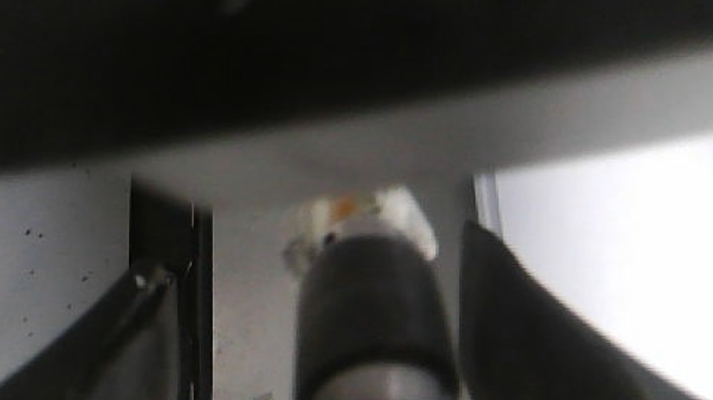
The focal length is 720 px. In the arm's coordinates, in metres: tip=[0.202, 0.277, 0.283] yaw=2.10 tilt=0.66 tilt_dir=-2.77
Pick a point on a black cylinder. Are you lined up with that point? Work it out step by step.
Black cylinder: at (373, 347)
Where the gripper would land if it went straight down: (326, 308)
Offset right in the image ≈ 0.002 m
Offset up in the image ≈ -0.006 m
Image right, in the arm's axes = (cos(yaw), sin(yaw)) = (cos(2.10), sin(2.10)) = (-0.505, 0.863)
Image up, in the arm's axes = (-sin(yaw), cos(yaw)) = (-0.863, -0.505)
Move = offset right · image right + offset up · image up = 0.002 · (-0.505, 0.863) + (-0.006) · (-0.863, -0.505) = (0.004, 0.005) m
Target = tip + move = (0.202, 0.277) + (0.004, 0.005) = (0.206, 0.282) m
Distance to move = √(0.004² + 0.005²) = 0.006 m
Lined up (within 0.02 m)? 0.006 < 0.02, so yes
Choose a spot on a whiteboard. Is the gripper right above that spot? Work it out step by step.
Whiteboard: at (635, 258)
Where the gripper would land if it went straight down: (326, 308)
Offset right in the image ≈ 0.196 m
Offset up in the image ≈ 0.032 m
Image right, in the arm's axes = (cos(yaw), sin(yaw)) = (cos(2.10), sin(2.10)) = (-0.505, 0.863)
Image up, in the arm's axes = (-sin(yaw), cos(yaw)) = (-0.863, -0.505)
Move = offset right · image right + offset up · image up = 0.196 · (-0.505, 0.863) + 0.032 · (-0.863, -0.505) = (-0.127, 0.153) m
Target = tip + move = (0.202, 0.277) + (-0.127, 0.153) = (0.075, 0.430) m
Distance to move = √((-0.127)² + 0.153²) = 0.199 m
Lined up (within 0.02 m)? 0.199 ≥ 0.02, so no
